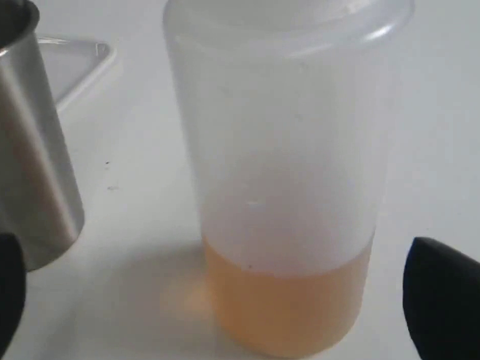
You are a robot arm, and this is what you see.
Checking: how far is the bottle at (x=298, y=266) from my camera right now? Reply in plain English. I'd say 159 millimetres.
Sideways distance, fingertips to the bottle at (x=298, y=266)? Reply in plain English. I'd say 28 millimetres right.
